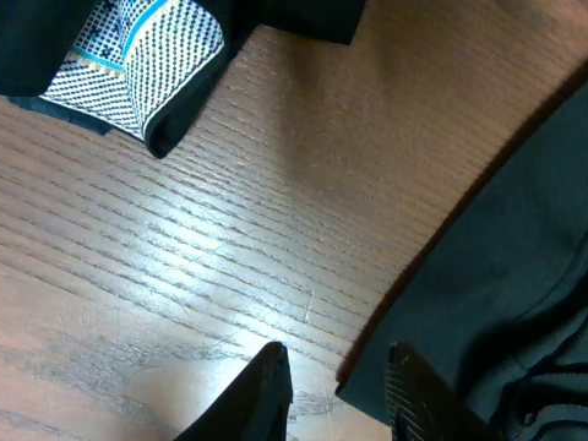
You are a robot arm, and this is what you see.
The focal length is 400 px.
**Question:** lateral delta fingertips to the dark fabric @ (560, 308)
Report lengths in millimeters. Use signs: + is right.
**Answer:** 107

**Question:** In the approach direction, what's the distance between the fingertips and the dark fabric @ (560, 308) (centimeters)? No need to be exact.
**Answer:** 8

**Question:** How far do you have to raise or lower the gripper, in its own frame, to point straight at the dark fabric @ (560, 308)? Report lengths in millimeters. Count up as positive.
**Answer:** -49

